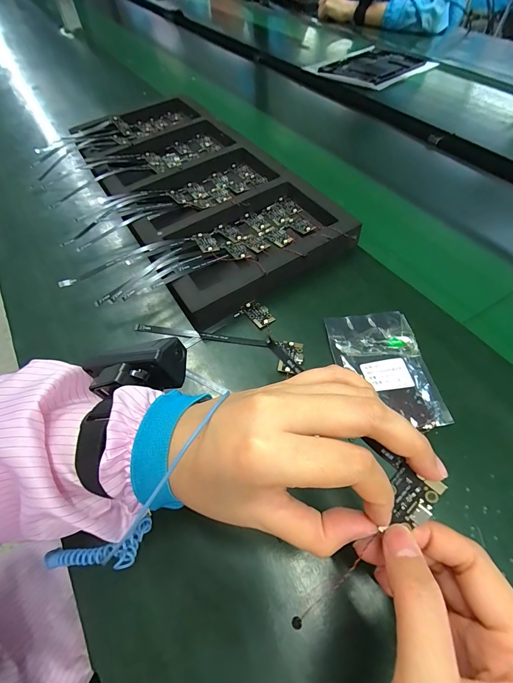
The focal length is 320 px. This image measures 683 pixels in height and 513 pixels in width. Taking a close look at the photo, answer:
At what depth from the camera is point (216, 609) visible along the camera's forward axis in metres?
0.215

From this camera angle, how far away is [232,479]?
0.455 feet

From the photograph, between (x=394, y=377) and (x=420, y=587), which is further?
(x=394, y=377)

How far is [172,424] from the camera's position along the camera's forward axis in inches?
7.15

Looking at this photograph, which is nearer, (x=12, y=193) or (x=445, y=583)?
(x=445, y=583)

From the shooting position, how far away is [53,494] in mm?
178

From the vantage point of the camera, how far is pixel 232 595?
0.219m

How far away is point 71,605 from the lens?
1.063 feet

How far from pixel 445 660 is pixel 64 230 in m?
0.536

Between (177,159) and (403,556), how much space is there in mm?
584

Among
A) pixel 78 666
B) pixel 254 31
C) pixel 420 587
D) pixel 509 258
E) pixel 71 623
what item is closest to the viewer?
pixel 420 587

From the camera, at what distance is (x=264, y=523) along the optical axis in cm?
15.5

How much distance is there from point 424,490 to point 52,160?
2.220ft

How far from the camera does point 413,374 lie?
29.0cm

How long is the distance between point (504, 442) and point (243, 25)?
1.997 meters

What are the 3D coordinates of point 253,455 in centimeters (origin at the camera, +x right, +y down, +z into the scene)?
(-0.1, 4.6, 13.0)

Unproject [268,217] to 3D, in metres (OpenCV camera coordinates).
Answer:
(0.016, -0.163, 0.422)

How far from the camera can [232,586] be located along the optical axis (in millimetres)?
223

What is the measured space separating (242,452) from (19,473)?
13.3cm

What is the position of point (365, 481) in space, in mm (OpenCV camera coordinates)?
(45, 58, 132)

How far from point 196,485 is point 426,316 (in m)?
0.287

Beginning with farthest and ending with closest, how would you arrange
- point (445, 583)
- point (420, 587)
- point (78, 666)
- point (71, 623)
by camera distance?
1. point (71, 623)
2. point (78, 666)
3. point (445, 583)
4. point (420, 587)

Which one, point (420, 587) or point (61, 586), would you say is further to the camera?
point (61, 586)
